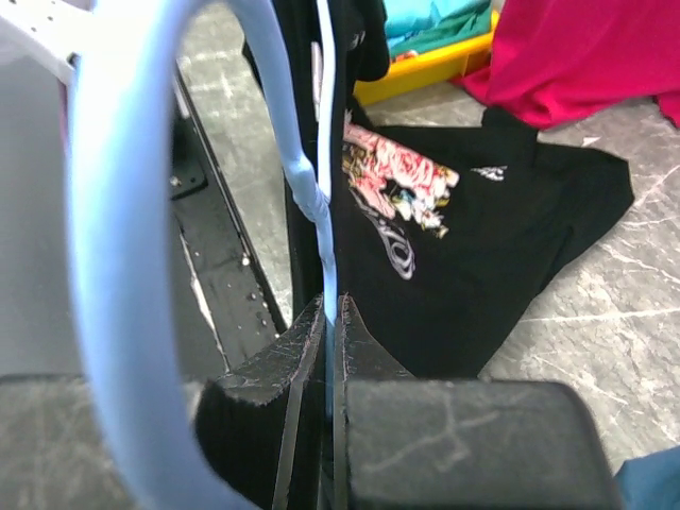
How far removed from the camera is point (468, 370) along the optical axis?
1.286 ft

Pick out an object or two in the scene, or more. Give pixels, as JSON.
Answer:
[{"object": "light blue hanger", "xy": [322, 159]}]

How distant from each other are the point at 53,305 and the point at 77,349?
6.4 cm

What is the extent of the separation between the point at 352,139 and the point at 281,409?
0.45m

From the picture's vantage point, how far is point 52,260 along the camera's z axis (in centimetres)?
49.3

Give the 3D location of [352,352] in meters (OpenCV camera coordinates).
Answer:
(0.001, 0.022, 0.091)

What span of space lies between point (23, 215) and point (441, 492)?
0.65 meters

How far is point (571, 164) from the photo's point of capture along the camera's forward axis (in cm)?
46.6

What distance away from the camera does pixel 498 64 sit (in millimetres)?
463

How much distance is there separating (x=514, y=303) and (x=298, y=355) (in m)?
0.37

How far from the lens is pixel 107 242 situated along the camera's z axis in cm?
4.2

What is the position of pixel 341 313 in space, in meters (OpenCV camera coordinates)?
(-0.002, 0.017, 0.120)

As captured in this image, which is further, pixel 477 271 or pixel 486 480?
pixel 477 271

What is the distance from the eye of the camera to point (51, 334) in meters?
0.46

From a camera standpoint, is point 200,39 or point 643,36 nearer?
point 643,36

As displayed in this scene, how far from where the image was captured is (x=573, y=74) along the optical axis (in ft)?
1.60

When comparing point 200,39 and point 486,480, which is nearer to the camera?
point 486,480

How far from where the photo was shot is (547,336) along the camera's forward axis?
16.63 inches
